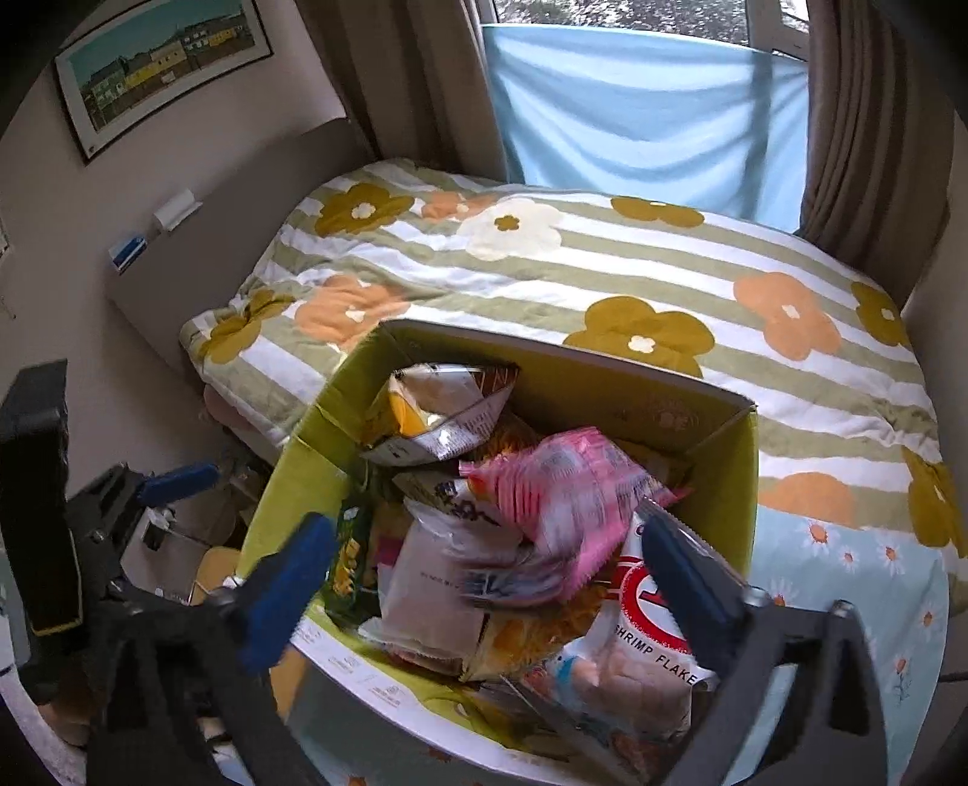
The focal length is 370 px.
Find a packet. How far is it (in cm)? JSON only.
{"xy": [431, 413], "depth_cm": 22.7}
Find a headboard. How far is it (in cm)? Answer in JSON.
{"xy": [189, 271], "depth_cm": 66.7}
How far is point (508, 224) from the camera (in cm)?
77.3
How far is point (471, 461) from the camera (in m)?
0.231
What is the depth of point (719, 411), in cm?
17.9
